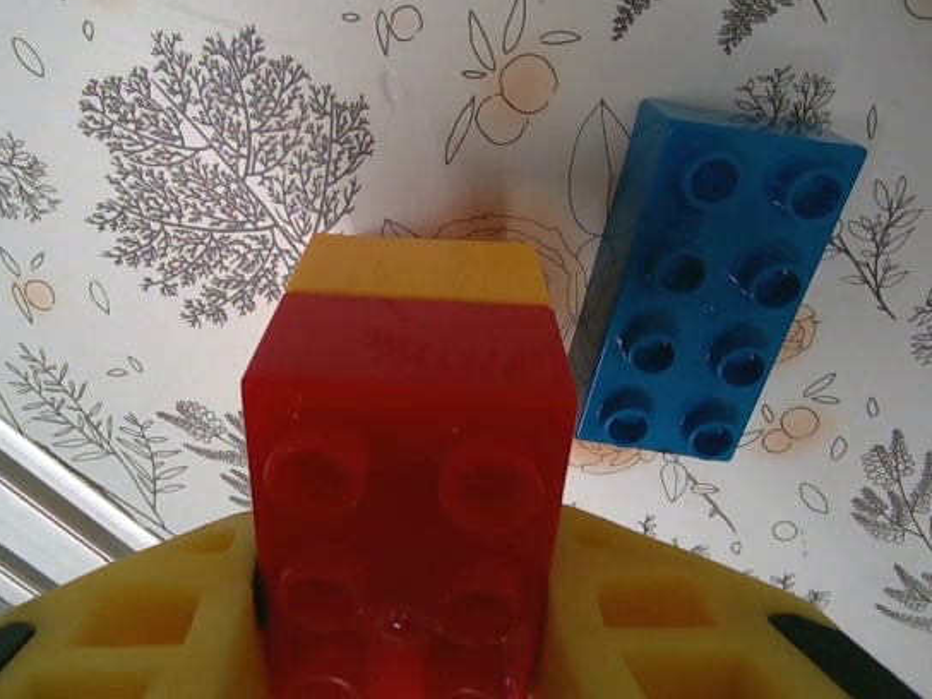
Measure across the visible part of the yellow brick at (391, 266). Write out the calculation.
Physical span ≈ 3.3 cm
Edges: (300, 262), (543, 275)
Apparent span = √((543 − 300)² + (275 − 262)²) = 243 px
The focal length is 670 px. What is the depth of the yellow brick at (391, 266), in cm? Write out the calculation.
Distance from the camera = focal length × physical span ÷ apparent span = 670 × 3.3 ÷ 243 = 9.1 cm
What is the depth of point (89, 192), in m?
0.138
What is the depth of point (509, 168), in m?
0.129
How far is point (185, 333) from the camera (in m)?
0.151
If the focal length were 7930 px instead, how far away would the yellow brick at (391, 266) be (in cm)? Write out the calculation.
Distance from the camera = focal length × physical span ÷ apparent span = 7930 × 3.3 ÷ 243 = 107.7 cm
